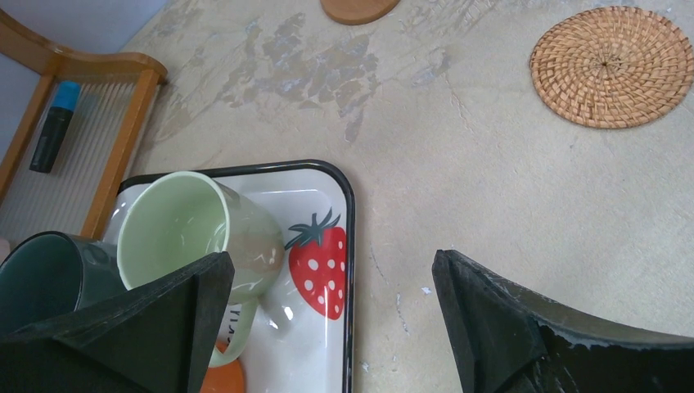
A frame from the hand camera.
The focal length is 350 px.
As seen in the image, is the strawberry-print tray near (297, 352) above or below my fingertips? Below.
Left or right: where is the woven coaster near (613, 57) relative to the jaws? Right.
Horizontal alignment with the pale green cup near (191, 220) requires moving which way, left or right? Left.
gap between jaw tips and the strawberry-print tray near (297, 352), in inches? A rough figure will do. Around 6 in.
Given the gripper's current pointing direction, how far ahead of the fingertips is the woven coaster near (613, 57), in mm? Around 178 mm.
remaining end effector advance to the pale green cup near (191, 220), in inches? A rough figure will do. Around 4 in.
